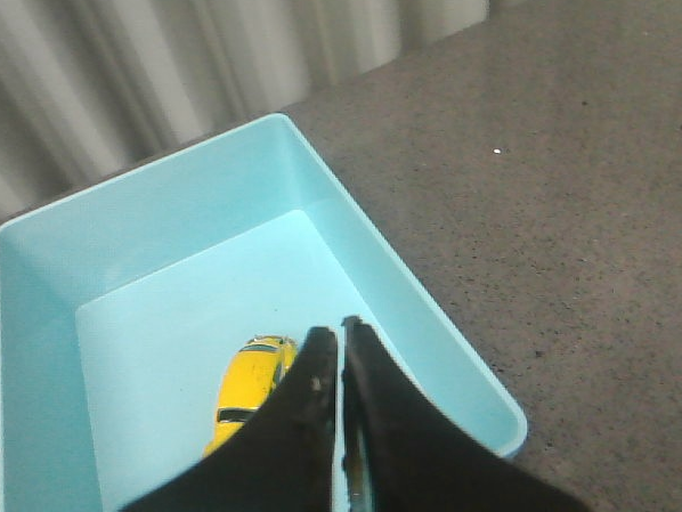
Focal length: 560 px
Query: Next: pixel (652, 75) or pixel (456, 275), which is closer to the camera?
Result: pixel (456, 275)
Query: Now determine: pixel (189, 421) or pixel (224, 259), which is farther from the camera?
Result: pixel (224, 259)
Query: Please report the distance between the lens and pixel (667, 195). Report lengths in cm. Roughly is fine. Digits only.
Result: 47
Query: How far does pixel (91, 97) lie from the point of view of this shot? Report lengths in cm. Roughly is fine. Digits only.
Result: 57
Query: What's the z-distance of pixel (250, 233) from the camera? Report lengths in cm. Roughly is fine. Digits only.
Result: 50
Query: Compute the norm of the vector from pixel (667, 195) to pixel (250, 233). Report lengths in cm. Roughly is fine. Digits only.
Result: 35
